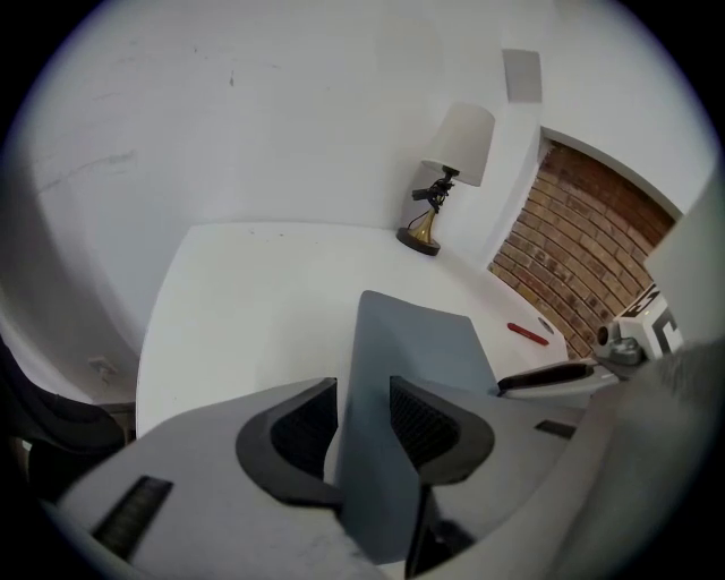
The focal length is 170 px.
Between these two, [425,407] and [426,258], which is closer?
[425,407]

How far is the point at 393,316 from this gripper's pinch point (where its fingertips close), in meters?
0.073

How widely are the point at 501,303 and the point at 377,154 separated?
465 mm

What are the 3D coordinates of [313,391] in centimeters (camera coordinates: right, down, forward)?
(-2.9, 5.7, 8.6)

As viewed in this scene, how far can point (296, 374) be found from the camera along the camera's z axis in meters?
0.117

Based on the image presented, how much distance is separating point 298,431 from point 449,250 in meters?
0.626

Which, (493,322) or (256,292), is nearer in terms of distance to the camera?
(256,292)

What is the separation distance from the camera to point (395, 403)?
10.0 cm

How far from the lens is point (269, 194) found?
28.7 centimetres

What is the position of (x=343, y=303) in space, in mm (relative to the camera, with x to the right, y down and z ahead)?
(-24, 16, 196)

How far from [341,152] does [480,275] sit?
497mm

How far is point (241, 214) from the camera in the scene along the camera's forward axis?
280mm

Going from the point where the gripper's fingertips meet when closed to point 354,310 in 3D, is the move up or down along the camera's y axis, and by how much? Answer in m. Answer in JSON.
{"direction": "up", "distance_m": 0.029}

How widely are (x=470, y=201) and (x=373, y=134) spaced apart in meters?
0.559

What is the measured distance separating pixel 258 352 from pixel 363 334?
9.0cm

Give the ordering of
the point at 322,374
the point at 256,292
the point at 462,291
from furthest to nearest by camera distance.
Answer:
the point at 462,291 → the point at 256,292 → the point at 322,374

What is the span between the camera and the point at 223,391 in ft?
0.287

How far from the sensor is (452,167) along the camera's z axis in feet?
0.977

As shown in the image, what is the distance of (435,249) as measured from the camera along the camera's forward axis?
0.441 meters

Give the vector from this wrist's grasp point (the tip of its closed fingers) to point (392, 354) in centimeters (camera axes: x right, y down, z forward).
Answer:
(1.7, 0.4, 3.5)

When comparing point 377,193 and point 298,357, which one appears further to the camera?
point 377,193

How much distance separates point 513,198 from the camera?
53.7cm

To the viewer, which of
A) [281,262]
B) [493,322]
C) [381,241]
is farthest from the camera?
[381,241]

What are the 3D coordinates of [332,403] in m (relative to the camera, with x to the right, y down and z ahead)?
(-0.021, 0.074, 0.097)

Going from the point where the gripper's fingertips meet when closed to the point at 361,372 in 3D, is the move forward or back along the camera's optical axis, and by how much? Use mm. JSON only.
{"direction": "forward", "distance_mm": 20}

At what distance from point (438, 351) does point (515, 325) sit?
0.244 metres

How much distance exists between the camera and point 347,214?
411mm
